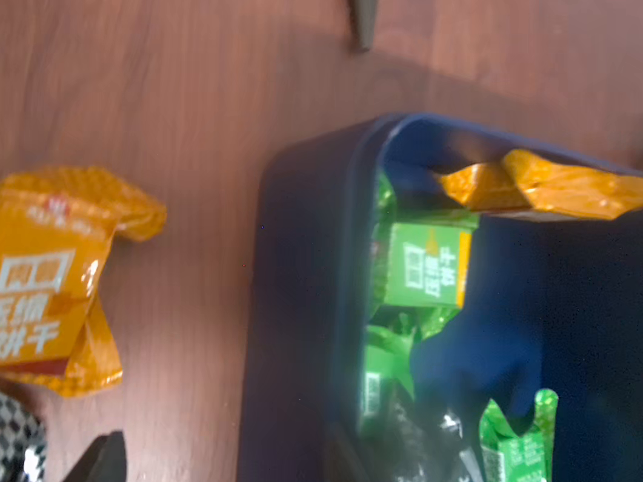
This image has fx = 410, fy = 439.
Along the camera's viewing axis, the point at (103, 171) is 0.121m out.
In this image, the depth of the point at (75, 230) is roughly 0.096m.
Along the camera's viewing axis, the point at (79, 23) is 0.116m out.
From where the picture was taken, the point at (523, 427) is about 0.225m away.
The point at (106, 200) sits 0.110m from the camera.
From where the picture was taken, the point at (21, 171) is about 0.109m away.
